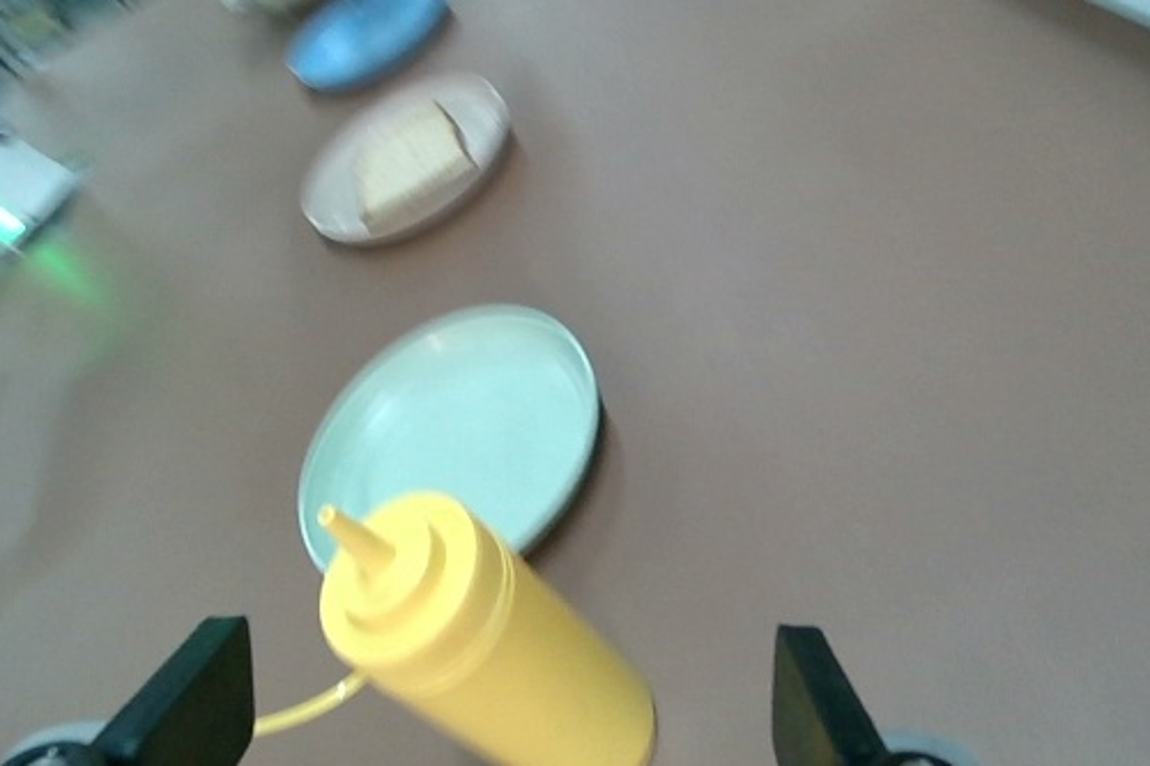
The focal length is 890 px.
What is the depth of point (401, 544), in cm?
28.6
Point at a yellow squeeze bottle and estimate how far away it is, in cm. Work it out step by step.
Position in the image: (433, 610)
Edge pixels: (419, 713), (539, 580)
Span in pixels = √((539 - 419)² + (713 - 580)²) = 179 px
True span ≈ 5.9 cm
Distance = focal length × true span / span in pixels = 890 × 5.9 / 179 = 29.3 cm
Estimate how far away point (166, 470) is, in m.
0.662
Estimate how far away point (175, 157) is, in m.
1.068
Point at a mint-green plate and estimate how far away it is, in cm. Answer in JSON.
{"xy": [474, 410], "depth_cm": 55.7}
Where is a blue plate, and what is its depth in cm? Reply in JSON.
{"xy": [373, 28], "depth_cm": 105.6}
